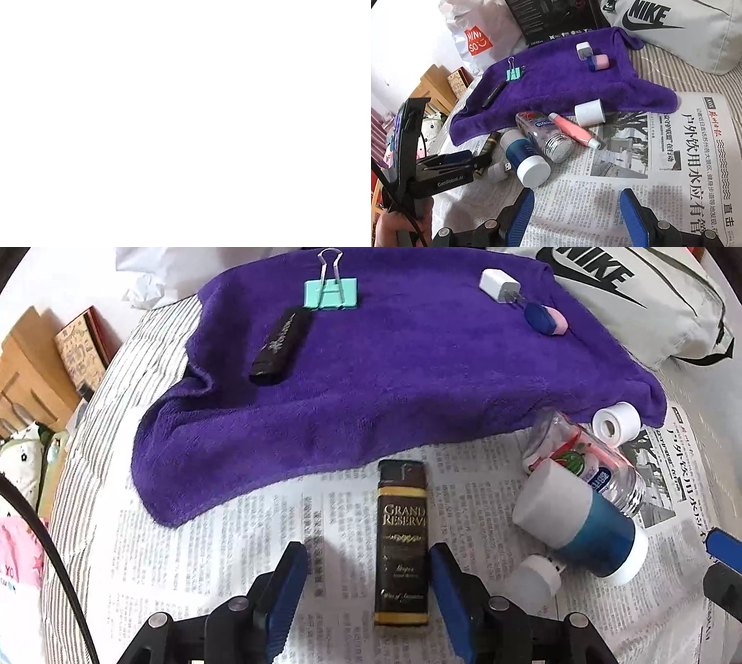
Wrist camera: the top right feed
Tell me the width of the white cap at (589, 113) in the real world. Answer in centimetres. Return JSON. -> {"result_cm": 3.3}
